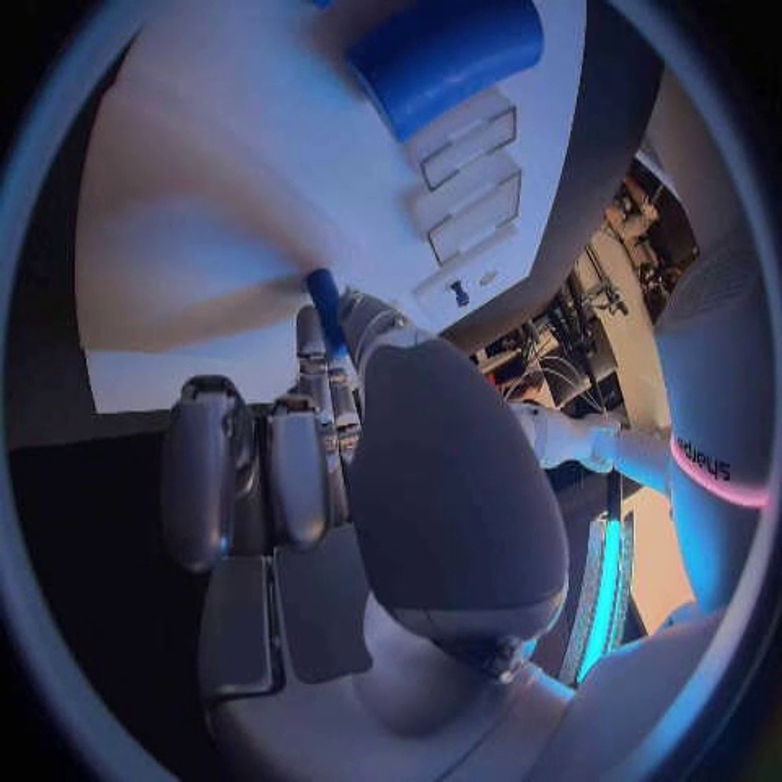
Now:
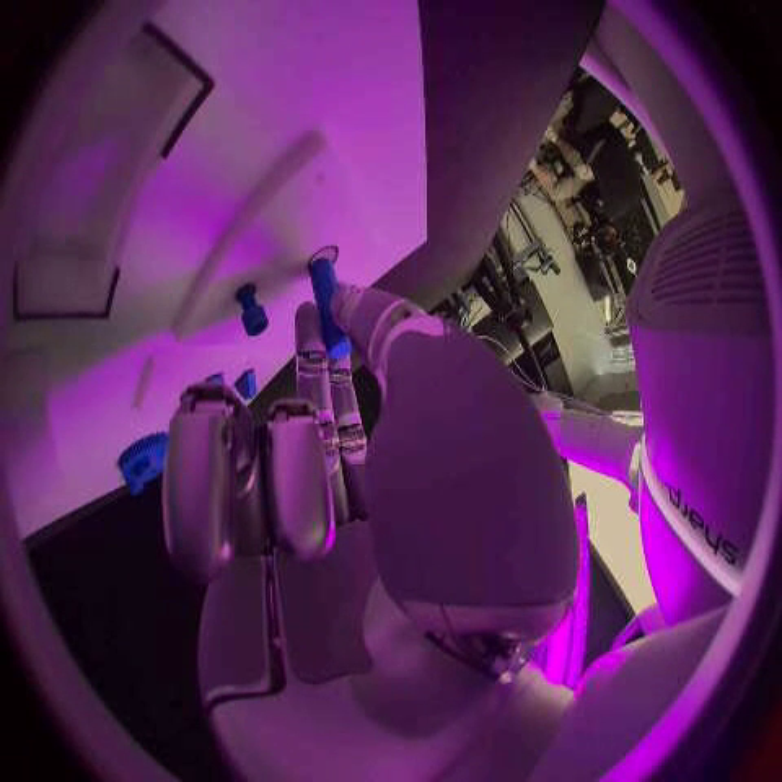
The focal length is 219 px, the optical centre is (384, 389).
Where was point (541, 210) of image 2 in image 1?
[610, 248]
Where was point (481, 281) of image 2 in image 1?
[554, 313]
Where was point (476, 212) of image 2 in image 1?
[559, 259]
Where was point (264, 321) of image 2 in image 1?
[467, 301]
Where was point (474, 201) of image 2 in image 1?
[559, 252]
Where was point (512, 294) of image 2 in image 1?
[581, 327]
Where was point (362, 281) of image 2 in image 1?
[490, 295]
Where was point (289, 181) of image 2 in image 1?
[496, 240]
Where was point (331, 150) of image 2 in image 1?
[512, 230]
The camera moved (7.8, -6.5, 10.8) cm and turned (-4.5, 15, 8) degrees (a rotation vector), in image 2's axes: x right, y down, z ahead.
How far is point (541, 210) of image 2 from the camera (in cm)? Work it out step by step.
Match in image 1: (610, 248)
Lens distortion: too large to triangulate
Depth ≈ 163.6 cm
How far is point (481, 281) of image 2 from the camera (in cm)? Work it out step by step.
Match in image 1: (554, 313)
Lens distortion: too large to triangulate
Depth ≈ 54.8 cm
